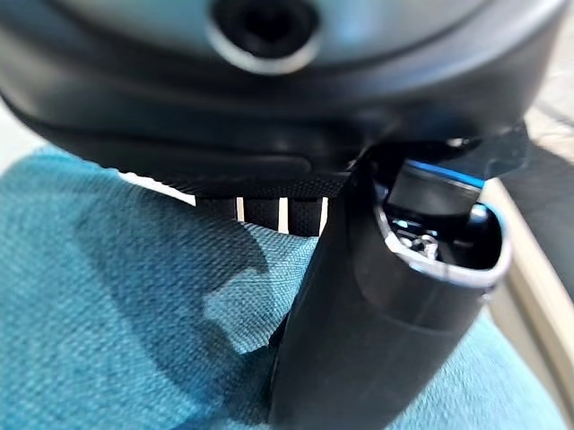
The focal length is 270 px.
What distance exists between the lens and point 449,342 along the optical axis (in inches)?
2.52

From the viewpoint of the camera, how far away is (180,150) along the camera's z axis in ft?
0.198

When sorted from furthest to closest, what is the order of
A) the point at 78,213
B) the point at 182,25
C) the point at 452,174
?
the point at 78,213 → the point at 452,174 → the point at 182,25

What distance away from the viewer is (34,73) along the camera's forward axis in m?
0.045

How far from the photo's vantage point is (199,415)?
0.246 ft

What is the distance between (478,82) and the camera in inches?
1.83

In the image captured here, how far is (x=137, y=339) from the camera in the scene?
77 millimetres

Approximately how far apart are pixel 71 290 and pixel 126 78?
0.219 ft

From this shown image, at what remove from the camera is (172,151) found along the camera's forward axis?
0.061m

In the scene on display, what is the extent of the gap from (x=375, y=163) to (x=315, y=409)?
73 millimetres

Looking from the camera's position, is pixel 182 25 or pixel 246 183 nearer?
pixel 182 25

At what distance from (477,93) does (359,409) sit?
84 mm

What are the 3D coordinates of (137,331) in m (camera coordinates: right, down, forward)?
(-0.047, 0.030, 0.078)

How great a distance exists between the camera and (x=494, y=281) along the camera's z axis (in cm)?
5.7

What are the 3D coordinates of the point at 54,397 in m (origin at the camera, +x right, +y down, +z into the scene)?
(-0.062, 0.044, 0.068)

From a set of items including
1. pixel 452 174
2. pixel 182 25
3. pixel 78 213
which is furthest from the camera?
pixel 78 213

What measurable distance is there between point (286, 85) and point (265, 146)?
0.049 ft

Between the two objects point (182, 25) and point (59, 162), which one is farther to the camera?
point (59, 162)

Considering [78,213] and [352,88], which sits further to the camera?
[78,213]

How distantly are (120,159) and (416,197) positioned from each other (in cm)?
6.9

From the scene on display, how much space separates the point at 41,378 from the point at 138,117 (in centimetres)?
7.1

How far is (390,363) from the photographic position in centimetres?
6.7

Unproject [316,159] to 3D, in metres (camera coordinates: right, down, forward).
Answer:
(0.004, -0.015, 0.063)
